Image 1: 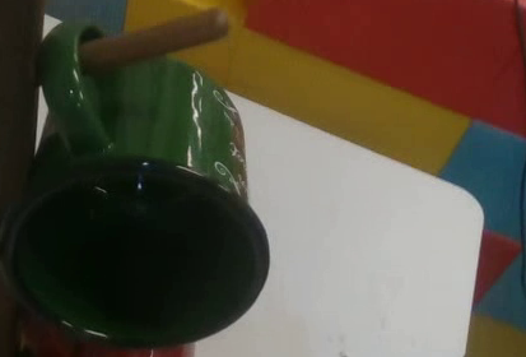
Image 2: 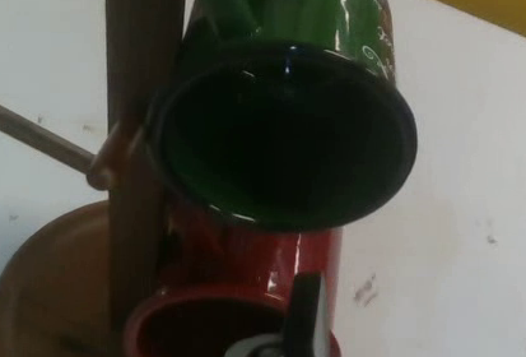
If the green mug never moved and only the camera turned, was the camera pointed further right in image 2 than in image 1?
no

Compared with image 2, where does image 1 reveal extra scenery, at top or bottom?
top

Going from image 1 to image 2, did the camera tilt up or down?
down

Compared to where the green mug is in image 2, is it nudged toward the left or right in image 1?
left

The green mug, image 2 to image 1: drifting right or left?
left

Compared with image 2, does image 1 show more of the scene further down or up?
up

